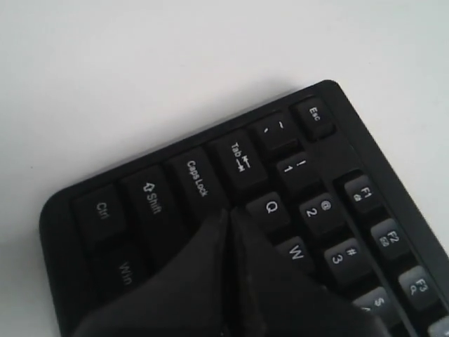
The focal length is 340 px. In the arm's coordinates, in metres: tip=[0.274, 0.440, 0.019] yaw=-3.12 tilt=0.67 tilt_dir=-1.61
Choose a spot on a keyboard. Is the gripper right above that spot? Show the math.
Keyboard: at (298, 161)
Where the gripper would land: (222, 255)
Offset right in the image ≈ 0.030 m
Offset up in the image ≈ 0.036 m
Image right, in the arm's axes = (cos(yaw), sin(yaw)) = (cos(-3.12), sin(-3.12)) = (-1.000, -0.022)
Image up, in the arm's axes = (-sin(yaw), cos(yaw)) = (0.022, -1.000)
Move = offset right * image right + offset up * image up = 0.030 * (-1.000, -0.022) + 0.036 * (0.022, -1.000) = (-0.029, -0.037) m
New position = tip + move = (0.274, 0.440) + (-0.029, -0.037) = (0.245, 0.403) m
Distance to move = sqrt((-0.029)^2 + (-0.037)^2) = 0.047 m
Lined up (within 0.02 m)? 0.047 >= 0.02, so no
